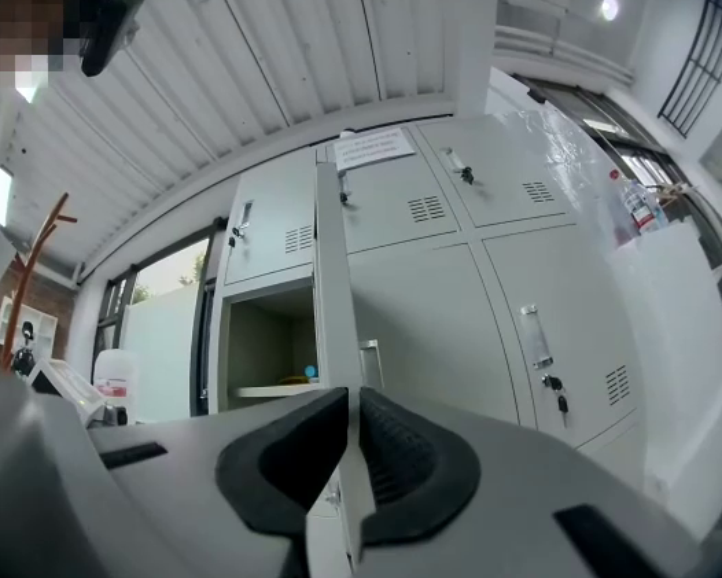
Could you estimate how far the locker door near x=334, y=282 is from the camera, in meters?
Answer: 0.130 meters
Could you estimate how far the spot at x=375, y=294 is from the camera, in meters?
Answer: 0.369 meters
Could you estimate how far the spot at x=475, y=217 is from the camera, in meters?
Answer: 0.386 meters
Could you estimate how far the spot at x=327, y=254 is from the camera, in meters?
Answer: 0.135 meters
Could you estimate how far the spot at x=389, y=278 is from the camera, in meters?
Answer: 0.375 meters
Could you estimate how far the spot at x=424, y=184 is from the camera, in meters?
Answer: 0.441 meters
